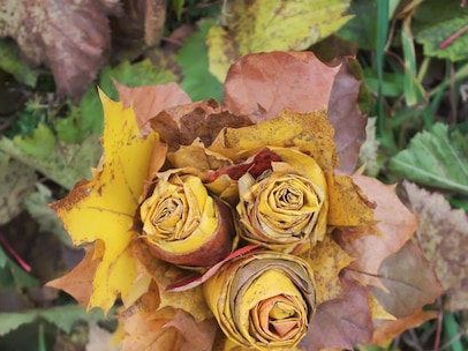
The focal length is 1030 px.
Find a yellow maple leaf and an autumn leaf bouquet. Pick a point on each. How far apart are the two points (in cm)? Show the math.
Yellow maple leaf: pixel (112, 207), depth: about 52.6 cm
Autumn leaf bouquet: pixel (236, 236), depth: about 52.7 cm
Gap across the image: about 6.5 cm
Depth gap = 52.7 - 52.6 = 0.1 cm
Distance = sqrt(gap across the image^2 + depth gap^2) = sqrt(6.5^2 + 0.1^2) = 6.5 cm
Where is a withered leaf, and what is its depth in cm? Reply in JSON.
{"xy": [300, 95], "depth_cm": 56.7}
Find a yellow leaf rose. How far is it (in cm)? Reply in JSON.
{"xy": [263, 300], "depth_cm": 49.5}
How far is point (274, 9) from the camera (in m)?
0.66
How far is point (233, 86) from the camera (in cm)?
57.0
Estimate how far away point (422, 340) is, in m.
0.75
